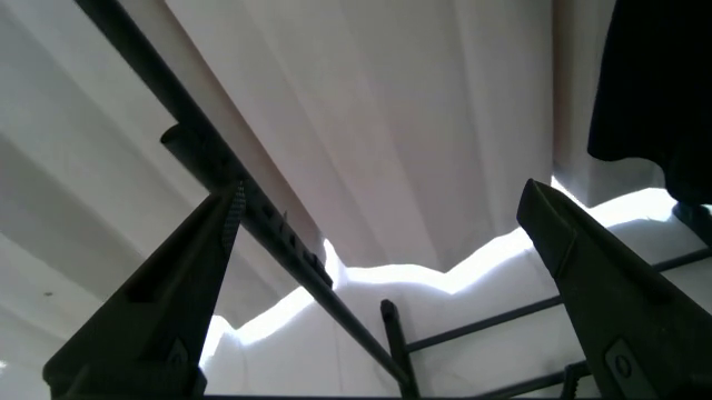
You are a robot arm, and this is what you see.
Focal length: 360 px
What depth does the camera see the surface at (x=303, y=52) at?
53.9 centimeters
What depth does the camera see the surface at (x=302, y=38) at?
52.3 centimeters
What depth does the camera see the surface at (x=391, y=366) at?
66.4 centimeters
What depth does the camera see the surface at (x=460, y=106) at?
64.3 centimeters
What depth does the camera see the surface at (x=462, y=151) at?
71.2 centimeters
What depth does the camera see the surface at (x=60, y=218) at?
69.7 centimeters
